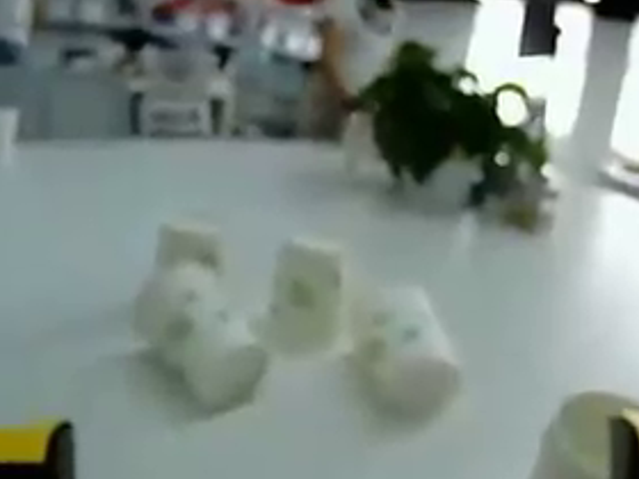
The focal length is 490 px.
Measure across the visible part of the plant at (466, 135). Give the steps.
Real span: about 37.7 cm
Edges: (364, 91), (540, 167)
Span in pixels = sqrt((540 - 364)^2 + (167 - 91)^2) = 192 px
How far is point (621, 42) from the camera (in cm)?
439.6
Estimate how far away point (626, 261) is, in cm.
82.1
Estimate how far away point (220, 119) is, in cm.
303.7
